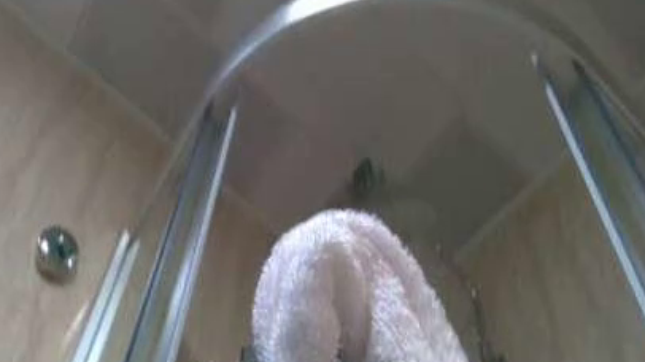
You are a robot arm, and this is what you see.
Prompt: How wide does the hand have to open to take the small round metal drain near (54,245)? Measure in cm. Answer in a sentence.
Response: The width across the small round metal drain near (54,245) works out to 9.0 centimeters.

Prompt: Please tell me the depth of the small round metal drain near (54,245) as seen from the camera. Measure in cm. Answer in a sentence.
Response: The camera depth at the small round metal drain near (54,245) is 114.2 centimeters.

